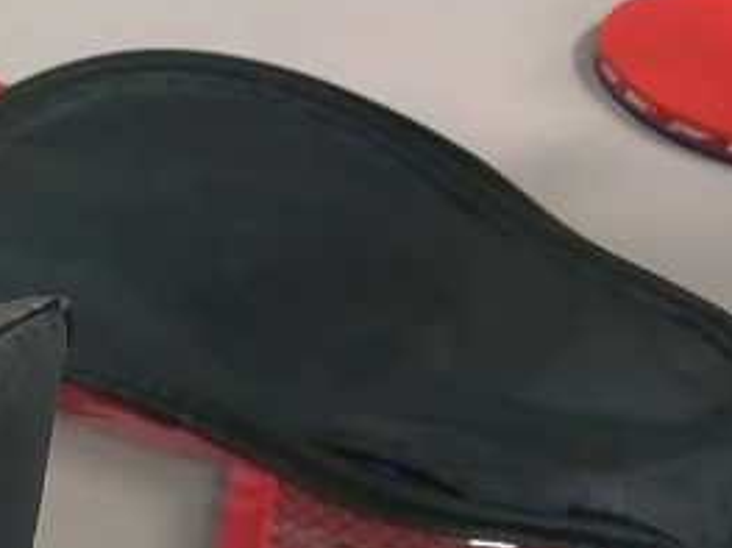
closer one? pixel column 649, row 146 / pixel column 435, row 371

It's pixel column 435, row 371.

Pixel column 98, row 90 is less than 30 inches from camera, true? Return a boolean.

true

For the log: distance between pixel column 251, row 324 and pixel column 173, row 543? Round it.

The distance is about 3 inches.

